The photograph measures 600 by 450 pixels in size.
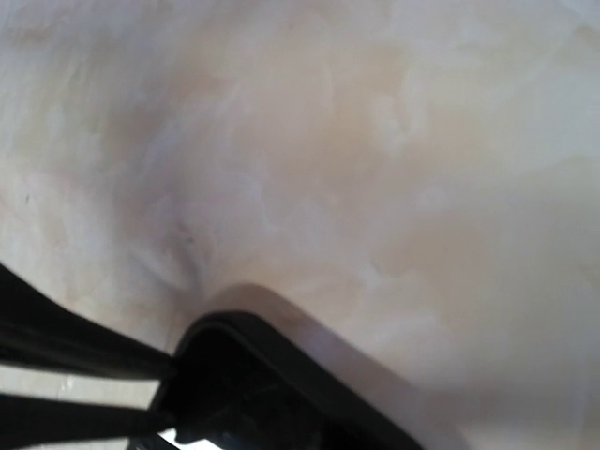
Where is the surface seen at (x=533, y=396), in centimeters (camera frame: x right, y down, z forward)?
(4.8, 3.4, 8.7)

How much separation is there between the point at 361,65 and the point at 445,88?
2.3cm

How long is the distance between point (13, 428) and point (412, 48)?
120mm

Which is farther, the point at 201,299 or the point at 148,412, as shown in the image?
the point at 201,299

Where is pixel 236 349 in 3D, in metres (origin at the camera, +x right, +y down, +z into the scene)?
(-0.014, 0.030, 0.113)

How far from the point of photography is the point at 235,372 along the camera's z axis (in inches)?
4.45

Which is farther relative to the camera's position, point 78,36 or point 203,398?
point 78,36

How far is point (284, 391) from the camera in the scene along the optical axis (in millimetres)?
106

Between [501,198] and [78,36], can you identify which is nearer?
[501,198]

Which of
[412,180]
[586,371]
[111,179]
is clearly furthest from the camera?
[111,179]

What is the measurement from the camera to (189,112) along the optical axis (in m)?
0.147

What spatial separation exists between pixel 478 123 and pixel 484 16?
0.026m

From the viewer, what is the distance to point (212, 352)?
0.117 metres

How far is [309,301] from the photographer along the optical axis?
0.117 meters

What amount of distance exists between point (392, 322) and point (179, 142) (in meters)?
0.087

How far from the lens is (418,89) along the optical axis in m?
0.108

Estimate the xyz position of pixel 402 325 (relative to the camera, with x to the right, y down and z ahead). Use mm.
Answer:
(24, 22, 104)

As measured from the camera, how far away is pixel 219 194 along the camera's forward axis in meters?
0.136

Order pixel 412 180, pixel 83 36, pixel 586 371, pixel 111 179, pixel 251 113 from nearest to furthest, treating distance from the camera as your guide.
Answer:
1. pixel 586 371
2. pixel 412 180
3. pixel 251 113
4. pixel 111 179
5. pixel 83 36

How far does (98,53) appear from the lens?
180 mm

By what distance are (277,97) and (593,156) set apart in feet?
0.265

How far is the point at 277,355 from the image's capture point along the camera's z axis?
110mm

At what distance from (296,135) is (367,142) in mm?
20
